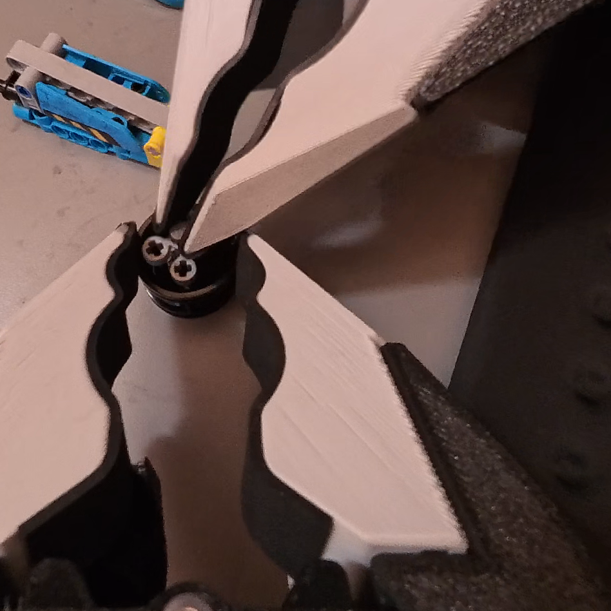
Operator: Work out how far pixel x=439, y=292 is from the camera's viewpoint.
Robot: 17 centimeters.
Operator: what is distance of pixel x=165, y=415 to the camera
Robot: 15 centimeters.
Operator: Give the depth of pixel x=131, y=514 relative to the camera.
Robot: 14 centimeters.
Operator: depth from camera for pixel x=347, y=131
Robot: 11 centimeters.
